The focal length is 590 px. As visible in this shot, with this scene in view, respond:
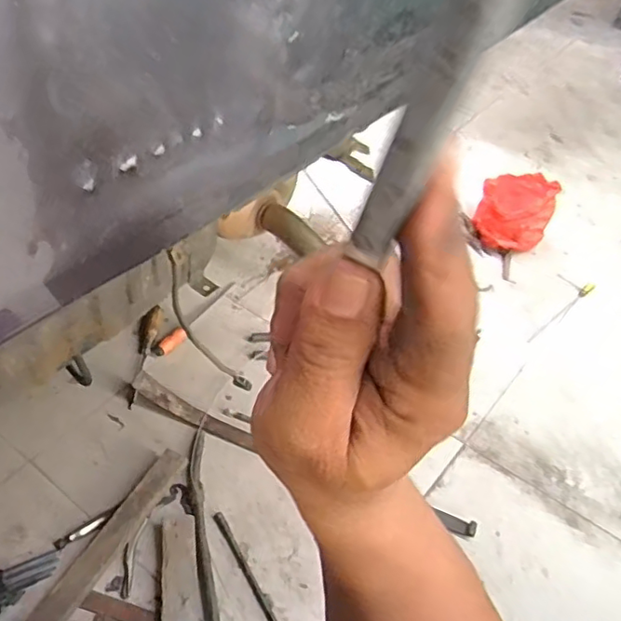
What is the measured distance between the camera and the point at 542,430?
47.46 inches

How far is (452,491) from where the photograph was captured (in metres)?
1.09

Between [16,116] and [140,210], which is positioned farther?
[140,210]

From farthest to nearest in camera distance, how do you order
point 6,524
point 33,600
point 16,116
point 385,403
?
point 6,524
point 33,600
point 385,403
point 16,116

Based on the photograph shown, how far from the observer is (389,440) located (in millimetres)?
197

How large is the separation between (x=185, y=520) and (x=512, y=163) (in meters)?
1.49

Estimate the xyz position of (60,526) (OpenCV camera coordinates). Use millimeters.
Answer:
(-425, 366, 902)

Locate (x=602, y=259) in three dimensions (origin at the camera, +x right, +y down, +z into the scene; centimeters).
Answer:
(71.4, -10.7, 162.7)

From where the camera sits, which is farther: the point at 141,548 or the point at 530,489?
the point at 530,489

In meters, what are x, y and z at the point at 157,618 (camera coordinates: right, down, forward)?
(-0.231, 0.470, 0.805)

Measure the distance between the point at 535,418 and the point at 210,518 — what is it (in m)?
0.69

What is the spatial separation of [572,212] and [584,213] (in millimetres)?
30

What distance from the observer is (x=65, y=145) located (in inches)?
7.25

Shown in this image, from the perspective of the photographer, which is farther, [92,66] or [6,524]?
[6,524]

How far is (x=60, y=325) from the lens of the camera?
679mm

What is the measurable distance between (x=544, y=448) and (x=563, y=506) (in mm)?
128

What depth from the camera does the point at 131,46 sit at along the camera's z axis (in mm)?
194

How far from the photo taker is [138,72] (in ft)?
0.65

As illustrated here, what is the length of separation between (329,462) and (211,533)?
0.82 metres

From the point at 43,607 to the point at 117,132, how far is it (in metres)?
0.86

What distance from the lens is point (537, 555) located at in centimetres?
101.6

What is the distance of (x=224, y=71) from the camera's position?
0.23 metres

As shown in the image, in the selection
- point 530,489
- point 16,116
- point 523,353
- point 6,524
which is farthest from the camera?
point 523,353
